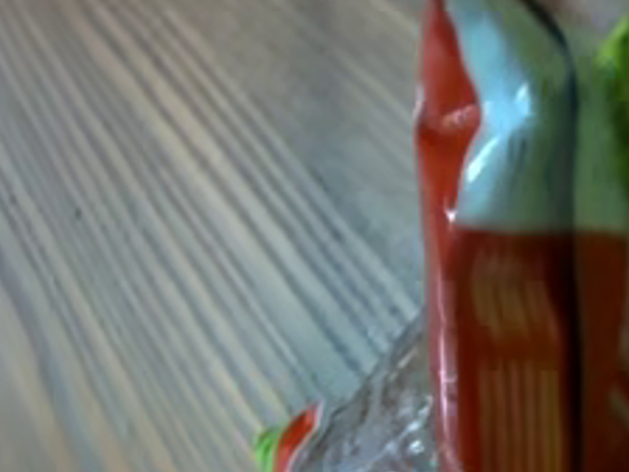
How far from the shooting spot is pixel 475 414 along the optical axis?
0.275ft

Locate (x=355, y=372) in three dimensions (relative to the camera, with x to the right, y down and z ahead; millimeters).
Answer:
(8, 26, 176)

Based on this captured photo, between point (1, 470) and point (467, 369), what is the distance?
11.09 inches

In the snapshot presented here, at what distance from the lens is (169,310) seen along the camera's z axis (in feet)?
0.76

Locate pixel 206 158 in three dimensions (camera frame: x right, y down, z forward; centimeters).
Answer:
(-2.3, -1.7, 21.4)

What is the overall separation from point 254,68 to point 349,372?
0.07m

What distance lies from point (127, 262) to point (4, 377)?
0.330 feet

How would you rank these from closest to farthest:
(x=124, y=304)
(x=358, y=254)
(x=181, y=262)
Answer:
1. (x=358, y=254)
2. (x=181, y=262)
3. (x=124, y=304)

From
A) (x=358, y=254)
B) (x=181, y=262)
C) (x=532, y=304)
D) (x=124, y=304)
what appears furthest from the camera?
(x=124, y=304)

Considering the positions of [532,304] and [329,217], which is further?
[329,217]

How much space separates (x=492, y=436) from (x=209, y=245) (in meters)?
0.14

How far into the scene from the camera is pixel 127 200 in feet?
0.80

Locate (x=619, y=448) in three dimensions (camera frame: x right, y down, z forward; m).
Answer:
(0.037, 0.026, 0.105)

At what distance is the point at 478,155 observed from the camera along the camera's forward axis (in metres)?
0.09

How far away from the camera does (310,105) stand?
0.18 m

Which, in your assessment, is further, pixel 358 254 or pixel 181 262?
pixel 181 262

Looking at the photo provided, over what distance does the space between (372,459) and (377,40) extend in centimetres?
7.6

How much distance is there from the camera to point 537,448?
0.270ft

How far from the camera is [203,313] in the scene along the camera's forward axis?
0.22 meters

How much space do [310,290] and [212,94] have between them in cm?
5.3

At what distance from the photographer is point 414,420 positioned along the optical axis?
0.409 ft

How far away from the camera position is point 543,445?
82 mm

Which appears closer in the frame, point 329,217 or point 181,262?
point 329,217
